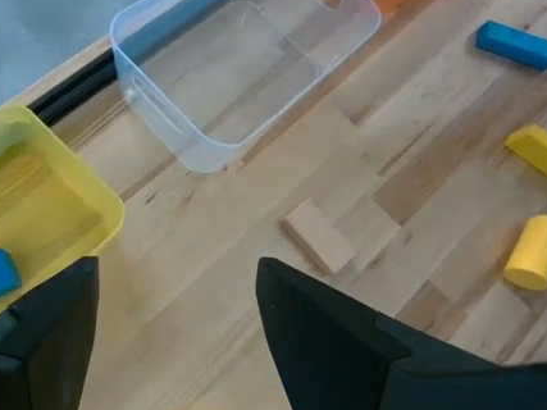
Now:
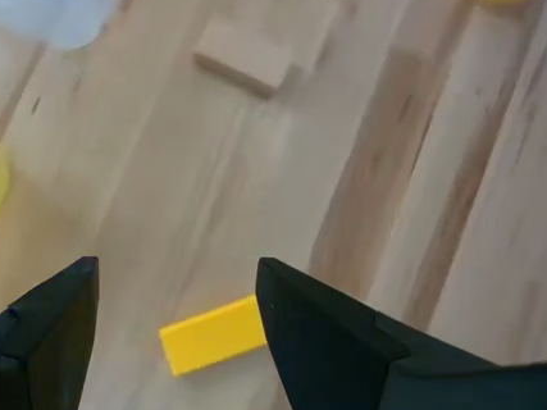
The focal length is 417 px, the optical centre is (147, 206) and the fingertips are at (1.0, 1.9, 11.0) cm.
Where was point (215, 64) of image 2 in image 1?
[295, 234]
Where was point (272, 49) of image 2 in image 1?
[341, 242]
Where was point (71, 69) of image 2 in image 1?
[188, 185]
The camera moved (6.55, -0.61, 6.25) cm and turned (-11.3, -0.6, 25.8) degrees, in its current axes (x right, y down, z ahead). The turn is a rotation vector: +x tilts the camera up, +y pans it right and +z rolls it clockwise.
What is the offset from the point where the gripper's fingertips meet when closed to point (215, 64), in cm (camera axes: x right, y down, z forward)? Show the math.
Same point in image 1: (295, 234)
Lens distortion: small
Corrected for the turn = (295, 234) rotated by (11.3, 0.6, -25.8) degrees = (282, 84)
Parallax in x = 282 - 215 = 67 px
Pixels from centre = 282 - 147 = 135 px
Depth = (focal length · move right - pixels from centre · move ahead) / parallax = (417 · 6.55 - 135 · 6.25) / 67 = (2731.35 - 843.75) / 67 = 1887.6 / 67 = 28.2 cm
Right of the camera = (x - centre x) · depth / focal length = (215 - 147) · 28.2 / 417 = 4.6 cm
Down from the camera = (y - centre y) · depth / focal length = (64 - 206) · 28.2 / 417 = -9.6 cm
Offset = (right, down, depth) - fingertips = (4.6, -9.6, 28.2) - (1.0, 1.9, 11.0) = (3.6, -11.5, 17.2) cm
Between the fingers? no
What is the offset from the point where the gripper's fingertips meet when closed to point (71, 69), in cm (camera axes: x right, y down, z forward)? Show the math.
Same point in image 1: (188, 185)
Lens distortion: small
Corrected for the turn = (188, 185) rotated by (11.3, 0.6, -25.8) degrees = (161, 86)
Parallax in x = 161 - 71 = 90 px
Pixels from centre = 161 - 147 = 14 px
Depth = (focal length · move right - pixels from centre · move ahead) / parallax = (417 · 6.55 - 14 · 6.25) / 90 = (2731.35 - 87.5) / 90 = 2643.85 / 90 = 29.4 cm
Right of the camera = (x - centre x) · depth / focal length = (71 - 147) · 29.4 / 417 = -5.4 cm
Down from the camera = (y - centre y) · depth / focal length = (69 - 206) · 29.4 / 417 = -9.7 cm
Offset = (right, down, depth) - fingertips = (-5.4, -9.7, 29.4) - (1.0, 1.9, 11.0) = (-6.4, -11.6, 18.4) cm
Between the fingers? no
